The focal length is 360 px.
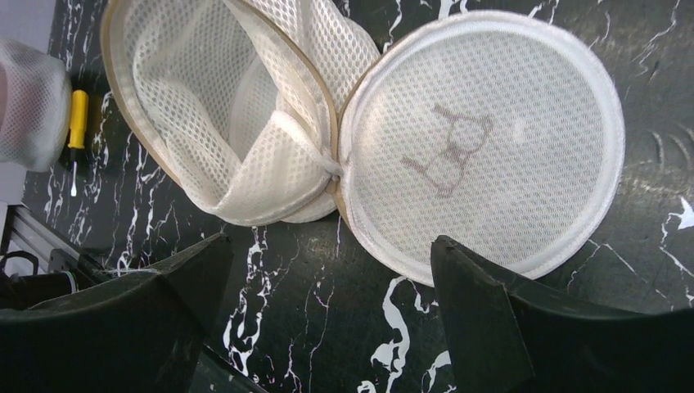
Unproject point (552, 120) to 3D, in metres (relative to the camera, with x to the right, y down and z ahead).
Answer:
(0.112, -0.043, 0.193)

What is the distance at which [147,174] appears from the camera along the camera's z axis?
410 millimetres

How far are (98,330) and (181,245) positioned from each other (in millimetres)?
322

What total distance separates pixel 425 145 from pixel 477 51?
2.46 inches

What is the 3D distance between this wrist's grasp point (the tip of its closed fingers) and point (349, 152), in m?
0.094

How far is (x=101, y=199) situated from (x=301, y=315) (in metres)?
0.358

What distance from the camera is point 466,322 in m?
0.107

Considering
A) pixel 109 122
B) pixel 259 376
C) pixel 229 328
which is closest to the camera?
pixel 259 376

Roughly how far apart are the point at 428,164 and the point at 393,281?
0.080m

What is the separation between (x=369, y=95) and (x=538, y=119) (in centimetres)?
10.2

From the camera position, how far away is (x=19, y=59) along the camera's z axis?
457 mm

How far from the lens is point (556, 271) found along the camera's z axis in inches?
7.45

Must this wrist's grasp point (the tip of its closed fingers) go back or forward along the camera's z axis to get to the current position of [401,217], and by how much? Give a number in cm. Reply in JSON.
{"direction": "forward", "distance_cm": 8.0}

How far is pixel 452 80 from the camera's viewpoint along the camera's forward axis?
21.9 centimetres

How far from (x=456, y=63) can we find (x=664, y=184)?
0.409 ft

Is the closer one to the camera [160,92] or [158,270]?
[158,270]

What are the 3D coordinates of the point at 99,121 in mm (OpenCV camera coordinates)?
(-343, -109, 486)

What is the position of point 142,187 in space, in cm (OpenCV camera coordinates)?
(-24.0, -1.4, 41.3)

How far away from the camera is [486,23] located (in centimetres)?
20.4

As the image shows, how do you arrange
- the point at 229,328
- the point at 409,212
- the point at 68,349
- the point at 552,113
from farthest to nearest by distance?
the point at 229,328
the point at 409,212
the point at 552,113
the point at 68,349

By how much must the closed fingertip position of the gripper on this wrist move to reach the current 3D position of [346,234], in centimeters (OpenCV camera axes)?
(0.7, 0.7, 11.1)

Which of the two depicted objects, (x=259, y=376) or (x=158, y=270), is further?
(x=259, y=376)

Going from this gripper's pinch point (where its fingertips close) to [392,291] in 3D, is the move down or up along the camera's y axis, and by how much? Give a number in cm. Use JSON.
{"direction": "down", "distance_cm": 4.4}

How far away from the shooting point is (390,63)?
227mm

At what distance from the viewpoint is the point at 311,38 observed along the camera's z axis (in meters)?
0.238

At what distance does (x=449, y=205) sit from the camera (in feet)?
0.719

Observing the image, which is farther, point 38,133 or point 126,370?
point 38,133
